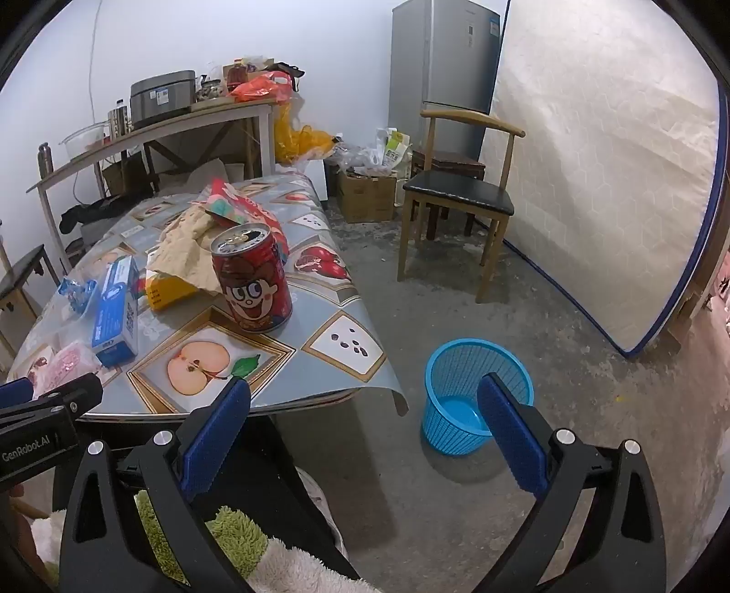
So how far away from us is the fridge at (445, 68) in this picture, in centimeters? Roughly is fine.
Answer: ~126 centimeters.
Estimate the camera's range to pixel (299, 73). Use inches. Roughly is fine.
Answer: ~56 inches.
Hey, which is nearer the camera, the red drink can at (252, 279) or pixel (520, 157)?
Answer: The red drink can at (252, 279).
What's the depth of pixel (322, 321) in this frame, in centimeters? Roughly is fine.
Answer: ~27 centimeters.
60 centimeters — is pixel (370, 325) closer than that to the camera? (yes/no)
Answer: Yes.
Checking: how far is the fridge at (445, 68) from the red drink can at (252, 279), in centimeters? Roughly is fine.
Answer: ~188 centimeters.
